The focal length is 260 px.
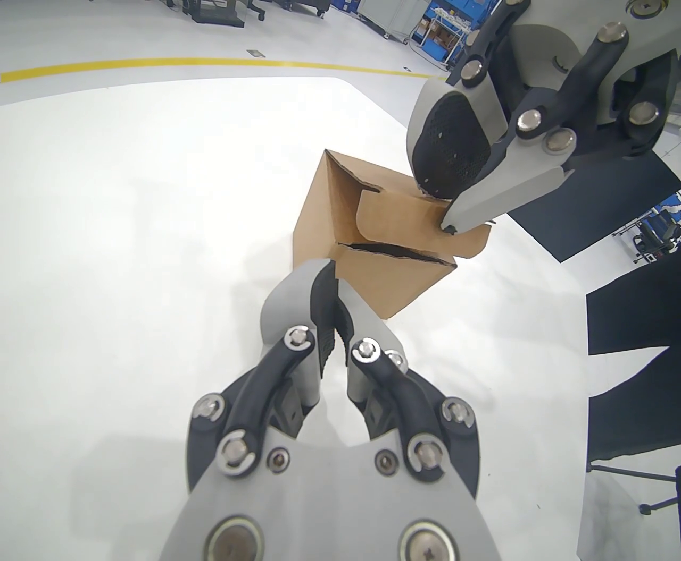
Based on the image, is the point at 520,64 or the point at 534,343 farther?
the point at 534,343

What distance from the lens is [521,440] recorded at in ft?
0.666

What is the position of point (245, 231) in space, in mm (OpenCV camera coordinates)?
(-72, -43, 209)

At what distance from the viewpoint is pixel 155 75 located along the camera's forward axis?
136.6cm

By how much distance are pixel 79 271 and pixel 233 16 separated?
3273 mm

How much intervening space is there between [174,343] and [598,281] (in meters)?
3.664

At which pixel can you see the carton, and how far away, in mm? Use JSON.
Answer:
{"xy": [393, 282], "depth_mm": 157}

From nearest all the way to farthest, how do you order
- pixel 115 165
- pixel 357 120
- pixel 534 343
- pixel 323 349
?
1. pixel 323 349
2. pixel 115 165
3. pixel 534 343
4. pixel 357 120

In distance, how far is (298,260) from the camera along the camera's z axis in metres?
0.188

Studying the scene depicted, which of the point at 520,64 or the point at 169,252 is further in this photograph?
the point at 169,252

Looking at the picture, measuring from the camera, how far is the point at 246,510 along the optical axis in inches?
1.97

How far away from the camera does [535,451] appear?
0.663 feet

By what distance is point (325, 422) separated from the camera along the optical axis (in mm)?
156

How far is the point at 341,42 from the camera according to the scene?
10.643 feet

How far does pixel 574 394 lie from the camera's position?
0.260 meters

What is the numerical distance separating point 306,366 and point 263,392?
17 mm

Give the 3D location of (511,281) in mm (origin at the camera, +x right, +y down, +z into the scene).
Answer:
(234, -3, 325)

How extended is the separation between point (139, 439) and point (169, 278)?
0.094m
